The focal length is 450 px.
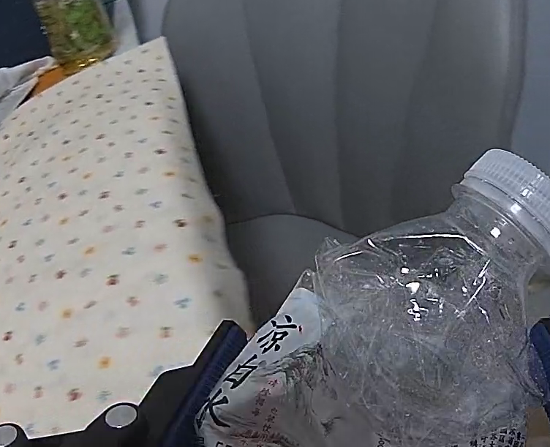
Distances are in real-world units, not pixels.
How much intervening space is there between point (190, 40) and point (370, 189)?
310mm

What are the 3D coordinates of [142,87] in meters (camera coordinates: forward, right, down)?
(0.441, -0.142, -0.137)

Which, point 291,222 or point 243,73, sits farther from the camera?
point 291,222

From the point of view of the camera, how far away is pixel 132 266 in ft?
0.867

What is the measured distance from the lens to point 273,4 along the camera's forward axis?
20.22 inches

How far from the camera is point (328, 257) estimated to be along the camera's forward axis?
10.5cm

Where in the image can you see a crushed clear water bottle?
(408, 363)

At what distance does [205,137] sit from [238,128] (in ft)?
0.173

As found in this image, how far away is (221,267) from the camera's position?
0.892 feet

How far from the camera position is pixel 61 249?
0.294 m

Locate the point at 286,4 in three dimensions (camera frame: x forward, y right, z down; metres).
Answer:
(0.506, 0.003, -0.265)

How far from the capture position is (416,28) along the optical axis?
1.292 ft

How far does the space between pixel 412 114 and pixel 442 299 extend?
38.1cm

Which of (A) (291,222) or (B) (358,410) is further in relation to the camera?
(A) (291,222)

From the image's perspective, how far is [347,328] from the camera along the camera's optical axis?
94 millimetres

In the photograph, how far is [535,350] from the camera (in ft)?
0.302

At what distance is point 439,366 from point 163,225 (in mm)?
225

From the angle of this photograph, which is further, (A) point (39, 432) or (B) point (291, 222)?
(B) point (291, 222)
